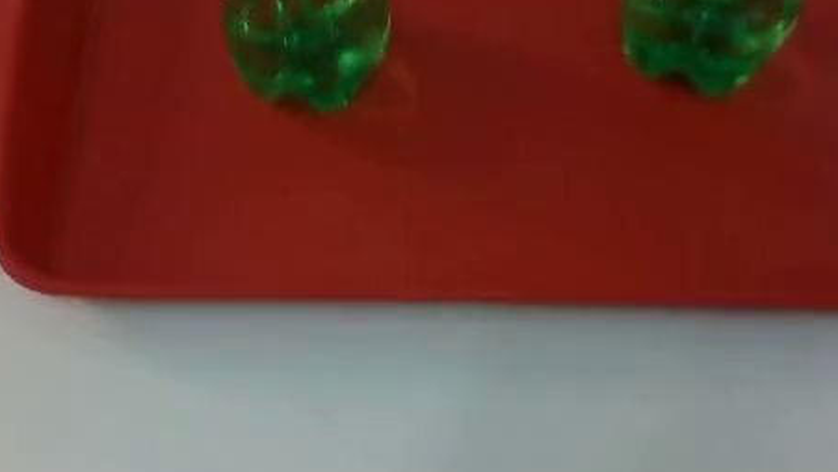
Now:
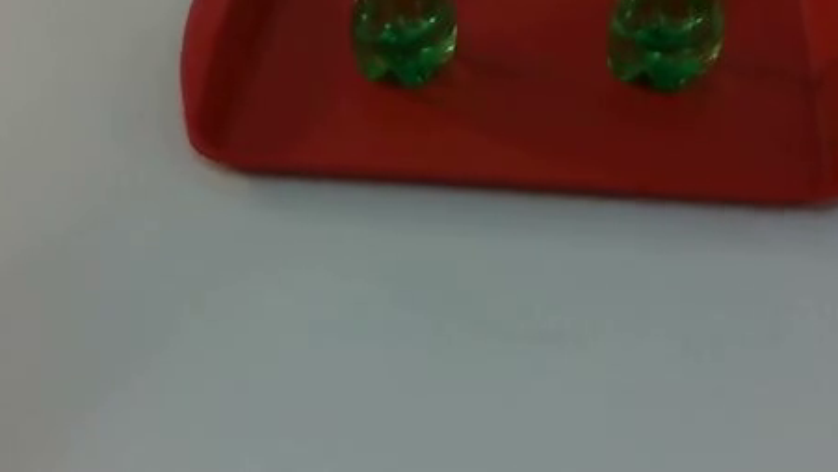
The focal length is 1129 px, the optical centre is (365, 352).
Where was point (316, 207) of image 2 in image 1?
[208, 355]
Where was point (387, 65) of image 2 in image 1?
[290, 83]
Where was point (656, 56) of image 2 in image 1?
[702, 47]
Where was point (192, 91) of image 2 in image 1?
out of view
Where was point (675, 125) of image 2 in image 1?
[734, 158]
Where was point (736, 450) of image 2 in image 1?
out of view
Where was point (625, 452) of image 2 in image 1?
out of view
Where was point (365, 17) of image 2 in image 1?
[248, 21]
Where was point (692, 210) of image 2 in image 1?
[775, 321]
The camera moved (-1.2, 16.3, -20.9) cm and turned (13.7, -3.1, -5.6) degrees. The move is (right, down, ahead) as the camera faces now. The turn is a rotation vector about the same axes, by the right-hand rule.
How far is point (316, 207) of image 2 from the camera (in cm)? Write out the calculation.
In image 1: (208, 355)
Lens distortion: small
Corrected for the turn = (208, 355) rotated by (-13.7, 3.1, 5.6) degrees = (254, 616)
Disparity in y = 616 - 207 = 409 px
Pixels from centre = 616 - 352 = 264 px
Depth = (focal length * move down - pixels from centre * move ahead) / disparity = (1129 * 16.3 - 264 * (-20.9)) / 409 = (18402.7 - (-5517.6)) / 409 = 23920.3 / 409 = 58.5 cm
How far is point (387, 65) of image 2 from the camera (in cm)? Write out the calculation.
In image 1: (290, 83)
Lens distortion: small
Corrected for the turn = (290, 83) rotated by (-13.7, 3.1, 5.6) degrees = (365, 355)
Disparity in y = 355 - 65 = 290 px
Pixels from centre = 355 - 352 = 3 px
Depth = (focal length * move down - pixels from centre * move ahead) / disparity = (1129 * 16.3 - 3 * (-20.9)) / 290 = (18402.7 - (-62.7)) / 290 = 18465.4 / 290 = 63.7 cm
